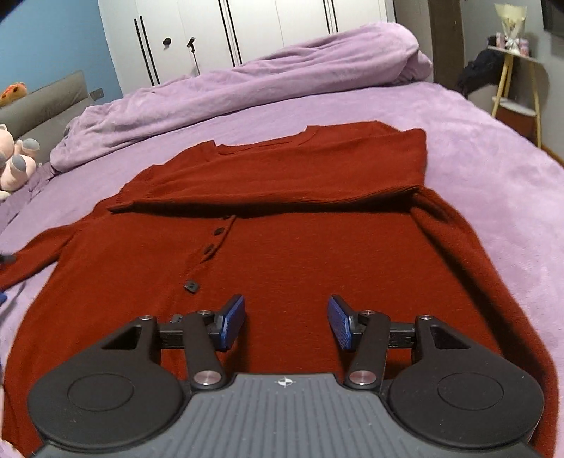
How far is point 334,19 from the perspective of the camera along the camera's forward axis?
1.471m

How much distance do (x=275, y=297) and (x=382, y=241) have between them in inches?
3.51

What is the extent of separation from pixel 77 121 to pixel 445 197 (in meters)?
1.410

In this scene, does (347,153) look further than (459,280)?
Yes

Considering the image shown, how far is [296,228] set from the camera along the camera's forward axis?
0.225m

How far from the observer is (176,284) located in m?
0.196

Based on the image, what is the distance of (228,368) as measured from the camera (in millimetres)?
136

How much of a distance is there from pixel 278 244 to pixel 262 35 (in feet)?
7.033

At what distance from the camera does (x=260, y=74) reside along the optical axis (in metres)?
0.764

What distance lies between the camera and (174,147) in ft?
1.795

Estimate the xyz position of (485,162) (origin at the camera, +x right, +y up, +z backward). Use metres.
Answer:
(0.262, 0.100, -0.261)

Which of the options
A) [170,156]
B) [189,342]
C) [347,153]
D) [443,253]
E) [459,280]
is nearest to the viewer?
[189,342]

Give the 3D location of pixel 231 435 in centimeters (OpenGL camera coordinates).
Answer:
(-1.0, -3.7, -3.9)

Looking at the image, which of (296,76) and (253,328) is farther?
(296,76)

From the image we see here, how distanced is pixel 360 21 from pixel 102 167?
2016mm

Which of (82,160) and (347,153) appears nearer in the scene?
(347,153)

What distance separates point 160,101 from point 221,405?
3.228 feet

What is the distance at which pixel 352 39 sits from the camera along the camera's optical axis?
2.184 feet

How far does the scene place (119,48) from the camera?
161.8 centimetres

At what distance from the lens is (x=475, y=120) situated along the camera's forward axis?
375 mm

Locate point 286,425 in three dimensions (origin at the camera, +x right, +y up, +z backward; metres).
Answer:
(0.000, -0.037, -0.043)

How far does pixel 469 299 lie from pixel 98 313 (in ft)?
0.940

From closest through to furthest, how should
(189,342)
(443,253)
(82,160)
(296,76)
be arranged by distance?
(189,342) < (443,253) < (296,76) < (82,160)
